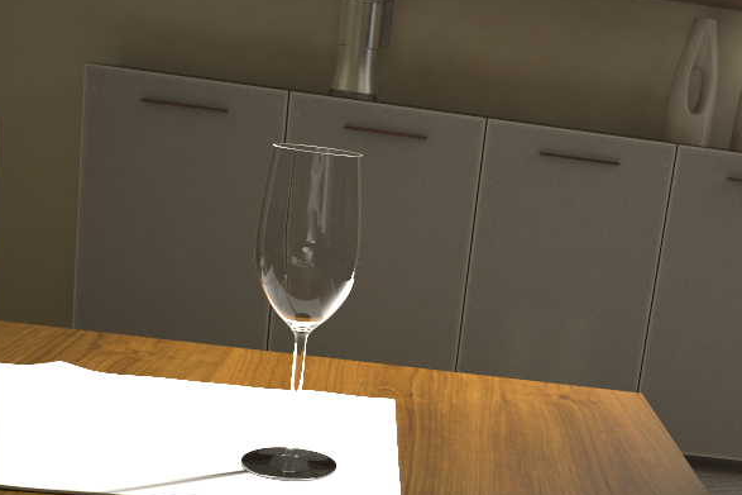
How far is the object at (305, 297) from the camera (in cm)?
80.6
